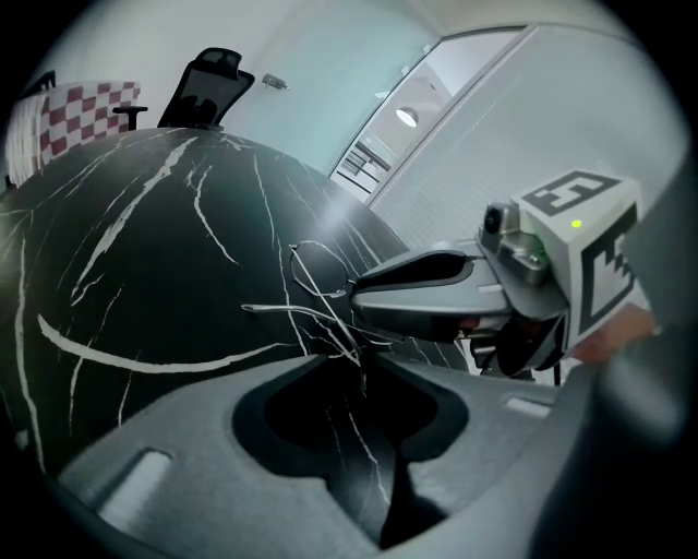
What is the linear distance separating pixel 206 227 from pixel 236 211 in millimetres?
47

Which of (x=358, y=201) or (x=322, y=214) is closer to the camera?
(x=322, y=214)

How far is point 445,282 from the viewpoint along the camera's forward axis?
9.7cm

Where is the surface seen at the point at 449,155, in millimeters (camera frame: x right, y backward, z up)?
(405, -510, 470)

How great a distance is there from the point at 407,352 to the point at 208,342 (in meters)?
0.195

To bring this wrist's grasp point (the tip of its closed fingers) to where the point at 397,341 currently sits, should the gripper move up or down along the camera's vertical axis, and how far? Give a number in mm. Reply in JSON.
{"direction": "down", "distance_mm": 27}

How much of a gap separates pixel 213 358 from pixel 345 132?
5.876 feet

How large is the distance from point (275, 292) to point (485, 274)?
0.514 ft

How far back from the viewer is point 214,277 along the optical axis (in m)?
0.106

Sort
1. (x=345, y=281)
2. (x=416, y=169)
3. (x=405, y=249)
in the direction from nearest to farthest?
(x=345, y=281) < (x=405, y=249) < (x=416, y=169)

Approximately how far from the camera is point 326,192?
1.287ft

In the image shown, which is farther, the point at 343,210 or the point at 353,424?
the point at 343,210

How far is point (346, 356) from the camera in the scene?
0.133m

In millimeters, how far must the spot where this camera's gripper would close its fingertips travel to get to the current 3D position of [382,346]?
67

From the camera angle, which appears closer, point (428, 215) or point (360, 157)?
point (428, 215)

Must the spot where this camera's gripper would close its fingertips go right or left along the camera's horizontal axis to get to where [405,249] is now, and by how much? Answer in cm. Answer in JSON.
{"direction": "right", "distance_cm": 16.3}

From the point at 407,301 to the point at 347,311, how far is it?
8.4 cm

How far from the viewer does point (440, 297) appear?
0.090m

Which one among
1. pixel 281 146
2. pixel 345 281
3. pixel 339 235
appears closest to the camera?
pixel 345 281

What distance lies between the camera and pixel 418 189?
61.1 cm

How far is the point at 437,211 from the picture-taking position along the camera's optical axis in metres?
0.527

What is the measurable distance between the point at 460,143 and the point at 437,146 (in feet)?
0.352

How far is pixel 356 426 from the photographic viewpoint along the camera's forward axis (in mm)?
95

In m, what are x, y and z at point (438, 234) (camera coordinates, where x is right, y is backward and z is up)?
(0.308, -0.510, 0.135)

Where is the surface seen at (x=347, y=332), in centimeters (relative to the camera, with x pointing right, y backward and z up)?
(0.0, -15.2, -5.6)

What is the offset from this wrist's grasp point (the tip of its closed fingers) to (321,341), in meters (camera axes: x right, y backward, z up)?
(-0.030, -0.020, -0.002)

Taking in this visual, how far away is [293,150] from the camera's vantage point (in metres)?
1.237
